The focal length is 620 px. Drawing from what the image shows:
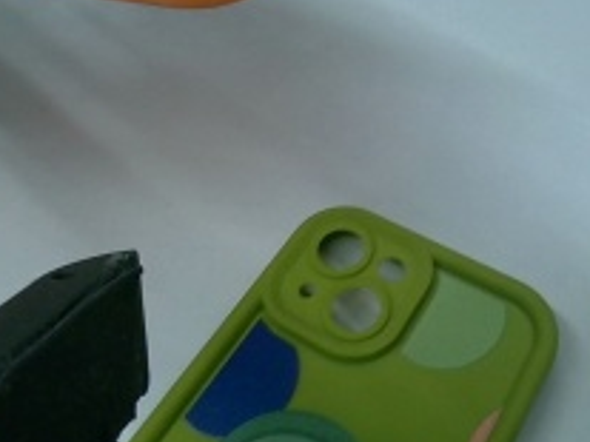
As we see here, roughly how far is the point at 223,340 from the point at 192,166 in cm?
7.0

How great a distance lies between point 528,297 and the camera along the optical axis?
14.5cm

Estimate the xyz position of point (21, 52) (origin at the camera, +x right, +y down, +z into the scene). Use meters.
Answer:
(-0.105, -0.065, 0.256)

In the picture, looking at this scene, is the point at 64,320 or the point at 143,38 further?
the point at 143,38

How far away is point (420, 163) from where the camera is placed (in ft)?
0.621

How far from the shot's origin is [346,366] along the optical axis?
0.147 m

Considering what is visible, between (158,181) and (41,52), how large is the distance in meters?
0.090

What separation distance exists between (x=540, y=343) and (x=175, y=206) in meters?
0.116

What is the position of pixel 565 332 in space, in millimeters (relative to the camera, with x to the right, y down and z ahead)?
(69, 29, 150)

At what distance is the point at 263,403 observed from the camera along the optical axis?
146 millimetres

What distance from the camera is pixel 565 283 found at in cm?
15.7

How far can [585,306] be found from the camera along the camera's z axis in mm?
153

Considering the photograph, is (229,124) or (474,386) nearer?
(474,386)

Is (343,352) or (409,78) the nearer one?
(343,352)

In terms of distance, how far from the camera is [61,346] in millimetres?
72

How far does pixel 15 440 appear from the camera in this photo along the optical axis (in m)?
0.065

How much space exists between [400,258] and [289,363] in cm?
3.9

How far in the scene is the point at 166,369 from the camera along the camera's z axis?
0.167 m

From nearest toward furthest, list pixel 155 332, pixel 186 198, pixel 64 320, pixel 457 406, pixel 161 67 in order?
pixel 64 320
pixel 457 406
pixel 155 332
pixel 186 198
pixel 161 67

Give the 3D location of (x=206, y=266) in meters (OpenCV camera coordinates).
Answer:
(-0.025, 0.013, 0.183)

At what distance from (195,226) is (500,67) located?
0.378 ft

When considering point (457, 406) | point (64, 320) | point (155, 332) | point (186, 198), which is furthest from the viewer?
point (186, 198)

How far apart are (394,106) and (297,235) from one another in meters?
0.064
